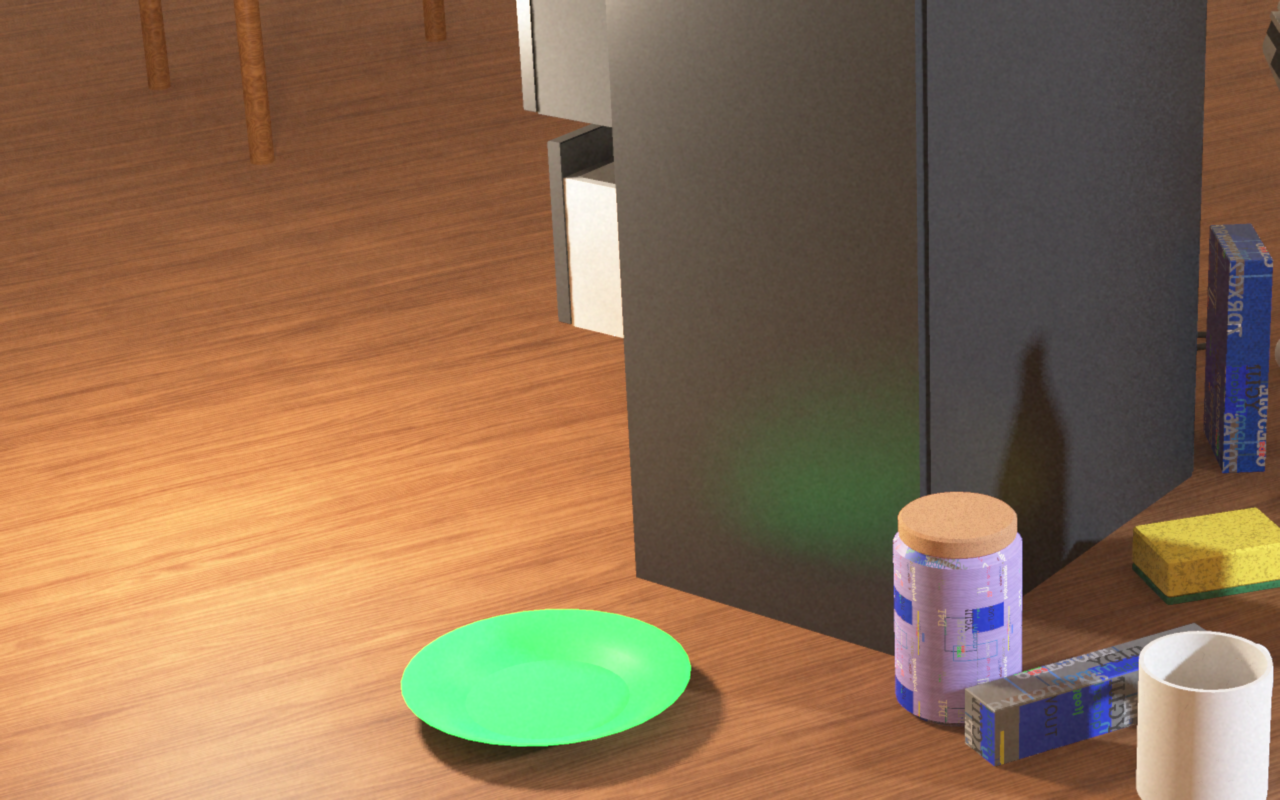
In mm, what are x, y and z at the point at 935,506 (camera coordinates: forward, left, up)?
(1922, -202, -73)

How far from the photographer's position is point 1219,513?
2139 mm

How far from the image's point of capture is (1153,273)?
2167 mm

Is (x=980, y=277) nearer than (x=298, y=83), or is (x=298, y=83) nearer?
(x=980, y=277)

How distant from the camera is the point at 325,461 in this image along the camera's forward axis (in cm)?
240.8

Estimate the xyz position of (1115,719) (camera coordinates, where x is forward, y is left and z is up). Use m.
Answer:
(1.907, -0.323, -0.217)

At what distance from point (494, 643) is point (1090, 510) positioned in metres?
0.478

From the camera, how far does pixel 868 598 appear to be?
2.025 m

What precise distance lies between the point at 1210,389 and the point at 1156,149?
287 mm

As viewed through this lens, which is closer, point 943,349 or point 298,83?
point 943,349

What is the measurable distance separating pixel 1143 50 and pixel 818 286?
331mm

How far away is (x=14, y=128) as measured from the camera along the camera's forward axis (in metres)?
3.402

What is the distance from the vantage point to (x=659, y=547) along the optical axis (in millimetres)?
2141

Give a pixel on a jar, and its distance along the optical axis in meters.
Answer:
(955, 601), 1.884 meters

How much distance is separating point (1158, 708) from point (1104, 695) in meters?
0.112

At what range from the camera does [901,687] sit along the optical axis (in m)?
1.940

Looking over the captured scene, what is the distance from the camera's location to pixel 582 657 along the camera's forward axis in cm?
203.6

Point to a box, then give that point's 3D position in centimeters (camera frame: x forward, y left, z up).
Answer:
(1237, 347), at (225.3, -48.0, 4.2)
